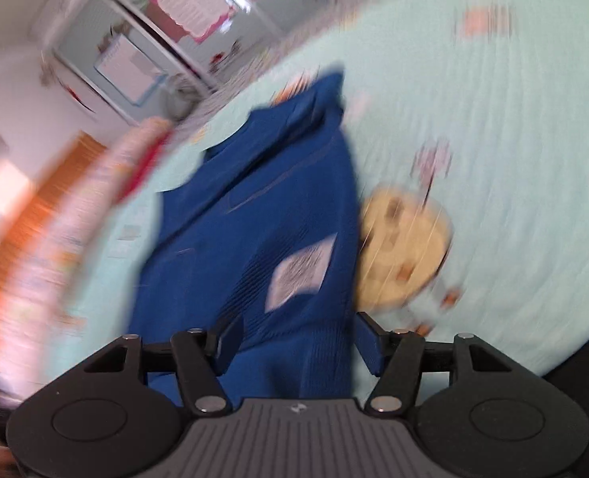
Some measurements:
less depth (pixel x=124, y=290 vs pixel x=304, y=159):
pixel x=304, y=159
range to pixel x=399, y=143 (inches):
9.7
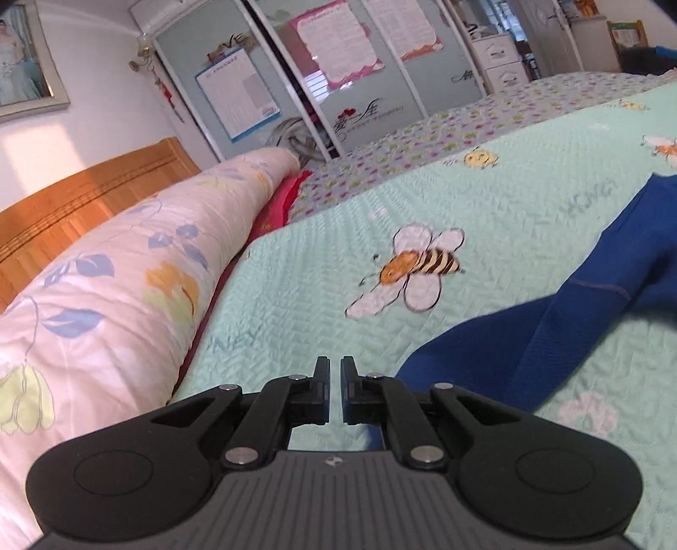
less depth (the printed bee near x=416, y=265 vs the mint quilt near x=321, y=262):
printed bee
range to the long floral bolster near x=119, y=296 (inches):
12.5
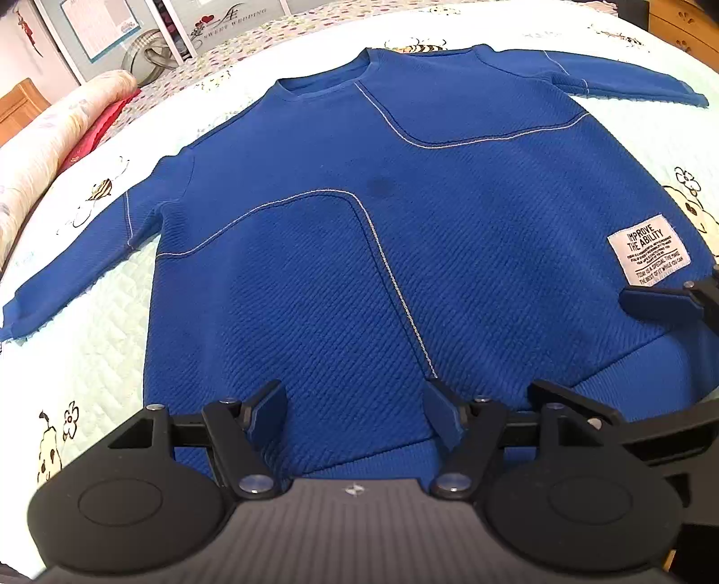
less depth (pixel x=429, y=367 vs pixel x=70, y=356):
pixel x=429, y=367
range to the quilted bed near x=90, y=359 (inches):
9.1
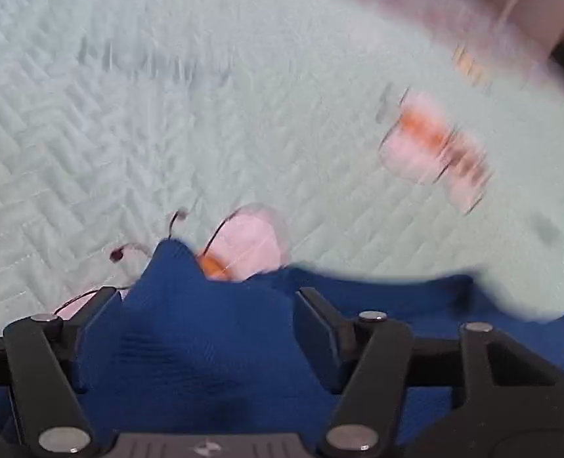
less depth (pixel x=143, y=136 vs pixel x=27, y=175):
pixel x=27, y=175
range to the mint-green quilted bedspread near x=17, y=126 (inches):
9.7
